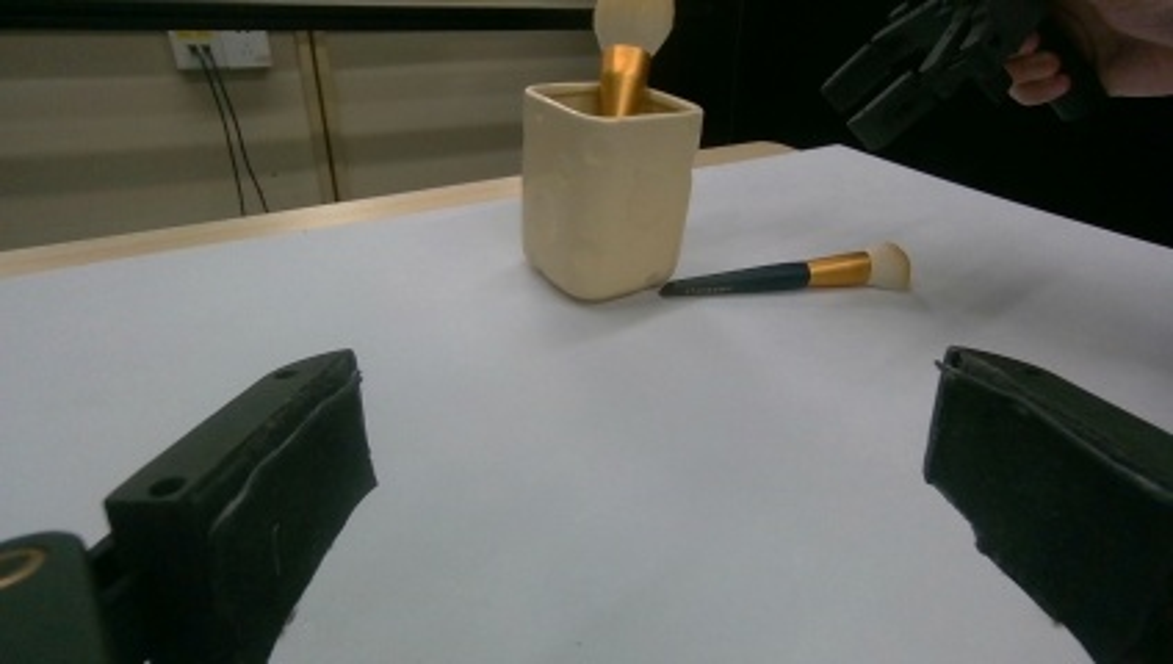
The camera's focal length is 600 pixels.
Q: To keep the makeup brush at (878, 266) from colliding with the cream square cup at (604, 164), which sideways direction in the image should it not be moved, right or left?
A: Left
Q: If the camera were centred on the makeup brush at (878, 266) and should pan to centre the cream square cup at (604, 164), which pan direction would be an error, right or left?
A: Right
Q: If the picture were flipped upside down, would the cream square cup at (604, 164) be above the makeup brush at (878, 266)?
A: No
